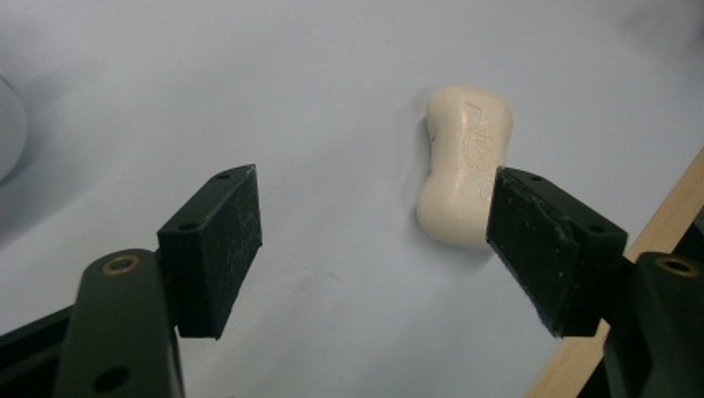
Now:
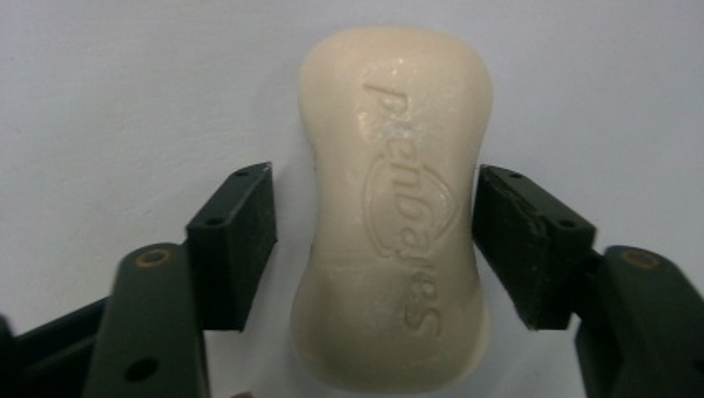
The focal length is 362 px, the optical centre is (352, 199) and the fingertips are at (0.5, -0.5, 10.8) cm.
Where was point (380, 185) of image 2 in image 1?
[470, 140]
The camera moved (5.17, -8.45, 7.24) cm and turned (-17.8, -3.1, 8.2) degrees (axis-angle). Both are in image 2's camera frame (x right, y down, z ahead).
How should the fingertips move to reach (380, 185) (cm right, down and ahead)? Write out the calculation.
Same point in image 1: (470, 140)
Lens distortion: small
Corrected for the turn = (470, 140) rotated by (17.8, 3.1, -8.2) degrees = (488, -9)
Parallax in y = -9 − 185 = -194 px
Pixels from centre = -9 − 199 = -208 px
Depth = (focal length × move down − pixels from centre × move ahead) / parallax = (362 × (-8.45) − (-208) × 7.24) / (-194) = (-3058.9 − (-1505.92)) / (-194) = -1552.98 / (-194) = 8.0 cm
Right of the camera = (x − centre x) × depth / focal length = (380 − 352) × 8.0 / 362 = 0.6 cm
Down from the camera = (y − centre y) × depth / focal length = (185 − 199) × 8.0 / 362 = -0.3 cm
From the fingertips = (right, down, depth) − fingertips = (0.6, -0.3, 8.0) − (0.5, -0.5, 10.8) = (0.1, 0.2, -2.8) cm
Would closing now pinch that exact spot? maybe
